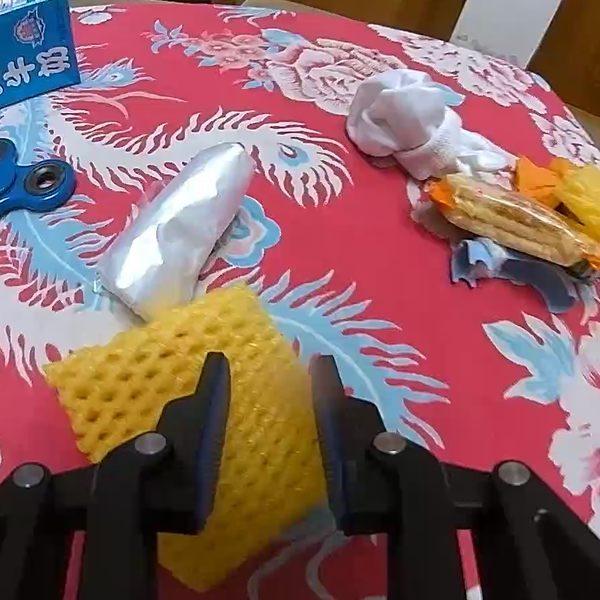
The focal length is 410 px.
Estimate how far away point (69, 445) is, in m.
0.117
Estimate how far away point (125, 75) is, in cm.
23.1
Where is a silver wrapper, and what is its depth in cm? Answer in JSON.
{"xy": [151, 266], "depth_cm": 13.4}
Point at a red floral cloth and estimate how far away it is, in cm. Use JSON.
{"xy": [537, 381], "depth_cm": 15.3}
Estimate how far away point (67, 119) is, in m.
0.201
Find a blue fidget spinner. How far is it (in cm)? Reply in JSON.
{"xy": [6, 185], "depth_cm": 15.7}
